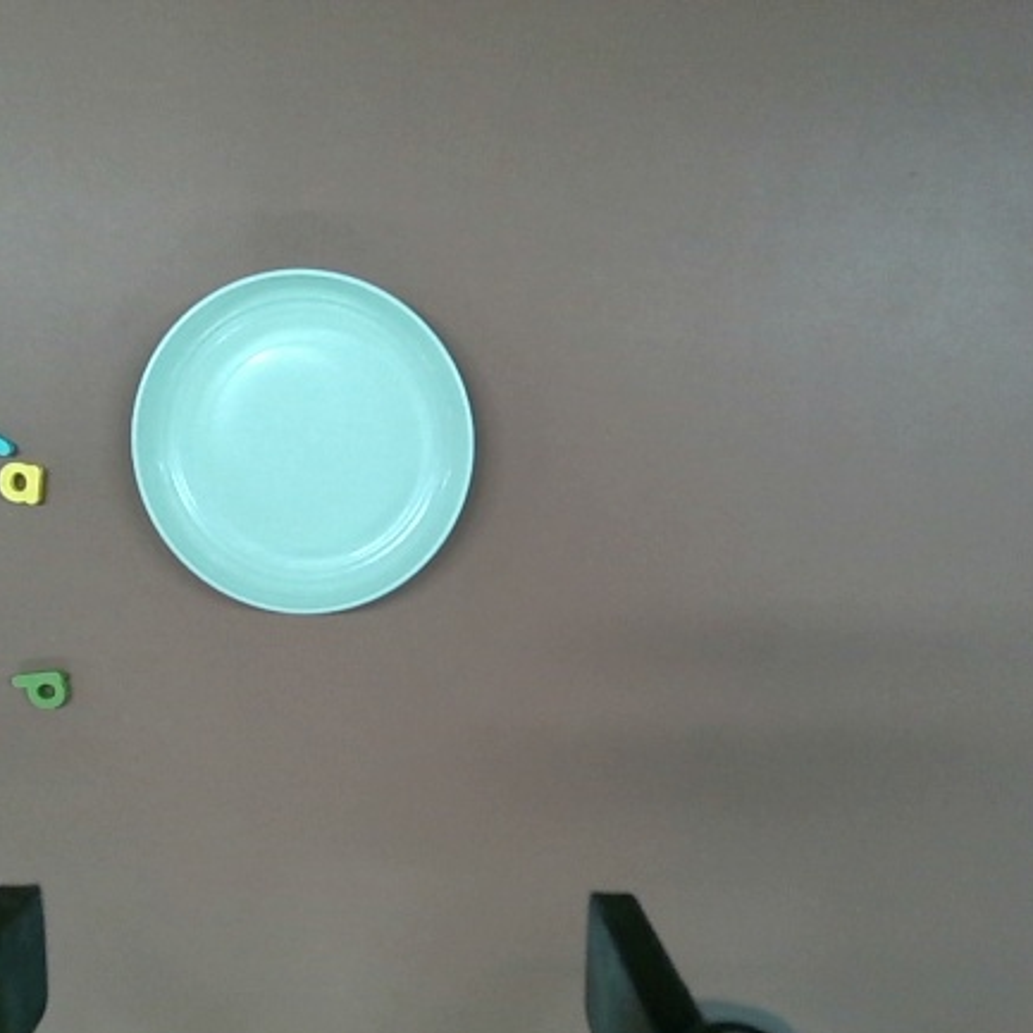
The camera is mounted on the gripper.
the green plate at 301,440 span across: 7.8 inches
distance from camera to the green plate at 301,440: 21.9 inches
